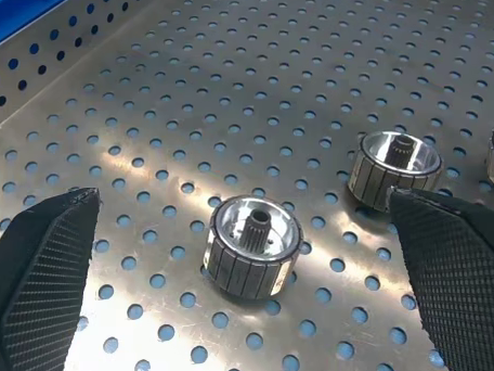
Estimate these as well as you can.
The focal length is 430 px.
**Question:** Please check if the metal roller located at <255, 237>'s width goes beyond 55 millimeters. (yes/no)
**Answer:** no

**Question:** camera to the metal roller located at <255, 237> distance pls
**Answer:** The metal roller located at <255, 237> sits about 7 inches away.

